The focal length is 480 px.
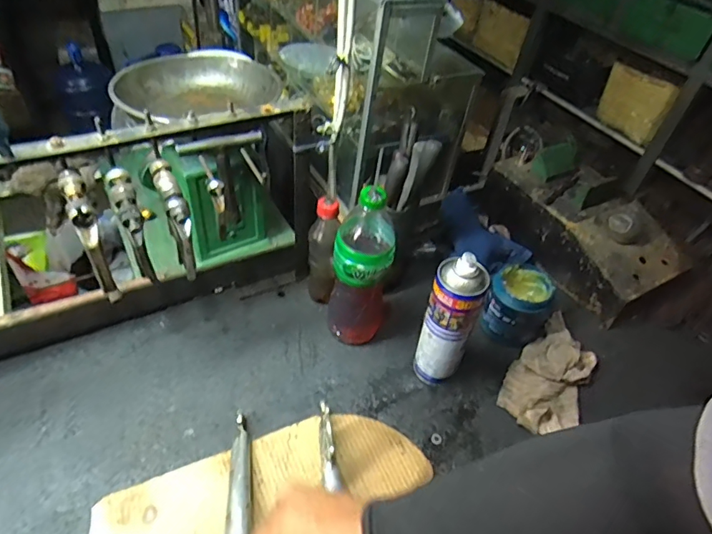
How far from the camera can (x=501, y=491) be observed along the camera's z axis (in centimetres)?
38.4

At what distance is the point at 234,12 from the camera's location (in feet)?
3.870

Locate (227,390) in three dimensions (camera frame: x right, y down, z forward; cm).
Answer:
(-17.9, 17.2, 67.5)

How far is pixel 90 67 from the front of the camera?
2.225 m

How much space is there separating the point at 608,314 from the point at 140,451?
726mm

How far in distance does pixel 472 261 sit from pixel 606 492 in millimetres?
280

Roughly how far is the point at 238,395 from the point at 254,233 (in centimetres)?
34.5

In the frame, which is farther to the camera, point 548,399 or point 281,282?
point 281,282

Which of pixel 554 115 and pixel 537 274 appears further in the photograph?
pixel 554 115

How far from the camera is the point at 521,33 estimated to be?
1777mm

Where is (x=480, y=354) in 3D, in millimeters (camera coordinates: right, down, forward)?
(191, 135, 740)

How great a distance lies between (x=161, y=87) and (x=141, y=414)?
1.722 feet

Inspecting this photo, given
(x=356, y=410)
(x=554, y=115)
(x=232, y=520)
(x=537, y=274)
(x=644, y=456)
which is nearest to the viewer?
(x=644, y=456)

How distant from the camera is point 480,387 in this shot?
27.79 inches

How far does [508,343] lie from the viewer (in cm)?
76.2

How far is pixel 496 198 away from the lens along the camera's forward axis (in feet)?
3.110

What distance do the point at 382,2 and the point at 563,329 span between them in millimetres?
559

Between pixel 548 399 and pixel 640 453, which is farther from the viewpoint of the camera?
pixel 548 399

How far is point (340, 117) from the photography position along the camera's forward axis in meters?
0.633

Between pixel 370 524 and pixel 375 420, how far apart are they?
23.2 cm

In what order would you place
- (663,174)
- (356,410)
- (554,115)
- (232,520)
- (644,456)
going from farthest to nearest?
(554,115), (663,174), (356,410), (232,520), (644,456)

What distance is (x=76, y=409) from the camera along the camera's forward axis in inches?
25.10

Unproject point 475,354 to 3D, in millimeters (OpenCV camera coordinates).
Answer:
(184, 133, 737)
